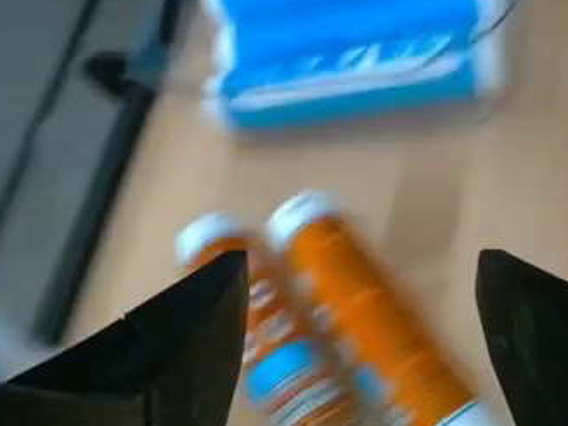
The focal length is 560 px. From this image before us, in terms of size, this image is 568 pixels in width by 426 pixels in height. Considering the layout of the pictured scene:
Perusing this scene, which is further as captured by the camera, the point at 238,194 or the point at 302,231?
the point at 238,194

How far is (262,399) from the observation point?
1.103 ft

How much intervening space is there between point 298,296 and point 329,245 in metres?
0.038

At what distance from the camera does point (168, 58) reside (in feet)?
1.757

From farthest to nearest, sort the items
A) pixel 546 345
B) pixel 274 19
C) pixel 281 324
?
1. pixel 274 19
2. pixel 281 324
3. pixel 546 345

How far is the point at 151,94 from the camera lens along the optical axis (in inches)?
20.71

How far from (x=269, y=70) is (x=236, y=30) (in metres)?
0.053

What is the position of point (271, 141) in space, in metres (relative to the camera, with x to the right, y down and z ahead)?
(-0.010, -0.058, 0.453)

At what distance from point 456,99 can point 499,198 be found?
84mm

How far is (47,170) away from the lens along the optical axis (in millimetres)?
1952

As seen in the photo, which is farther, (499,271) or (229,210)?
(229,210)

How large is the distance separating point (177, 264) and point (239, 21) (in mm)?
197

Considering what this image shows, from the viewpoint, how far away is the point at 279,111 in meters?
0.414

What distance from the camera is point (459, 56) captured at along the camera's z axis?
1.162 ft

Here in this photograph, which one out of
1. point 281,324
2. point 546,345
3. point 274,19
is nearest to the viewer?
point 546,345

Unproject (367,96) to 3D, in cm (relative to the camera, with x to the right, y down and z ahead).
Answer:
(5.9, -8.2, 38.6)

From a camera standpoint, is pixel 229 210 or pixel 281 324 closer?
pixel 281 324

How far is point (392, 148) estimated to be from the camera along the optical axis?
1.335 feet

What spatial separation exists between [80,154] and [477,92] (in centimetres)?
175.4

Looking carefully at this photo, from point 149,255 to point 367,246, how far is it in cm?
18.1

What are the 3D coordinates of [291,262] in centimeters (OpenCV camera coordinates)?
(0.6, 3.1, 36.5)

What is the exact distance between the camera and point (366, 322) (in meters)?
0.326

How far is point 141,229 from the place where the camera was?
0.473m
